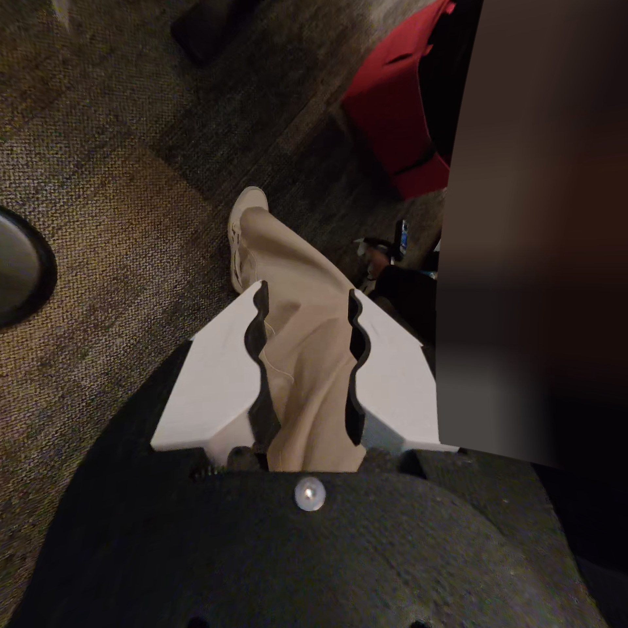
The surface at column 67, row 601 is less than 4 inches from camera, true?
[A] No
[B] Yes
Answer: [B] Yes
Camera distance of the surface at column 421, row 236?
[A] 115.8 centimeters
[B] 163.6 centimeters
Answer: [A] 115.8 centimeters
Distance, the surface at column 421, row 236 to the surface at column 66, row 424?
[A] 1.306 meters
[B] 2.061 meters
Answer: [A] 1.306 meters
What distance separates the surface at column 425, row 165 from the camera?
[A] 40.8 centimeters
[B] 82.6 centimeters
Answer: [B] 82.6 centimeters
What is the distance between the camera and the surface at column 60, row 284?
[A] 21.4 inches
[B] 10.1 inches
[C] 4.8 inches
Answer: [A] 21.4 inches
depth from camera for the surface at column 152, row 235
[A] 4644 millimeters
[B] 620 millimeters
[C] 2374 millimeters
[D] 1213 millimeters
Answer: [B] 620 millimeters
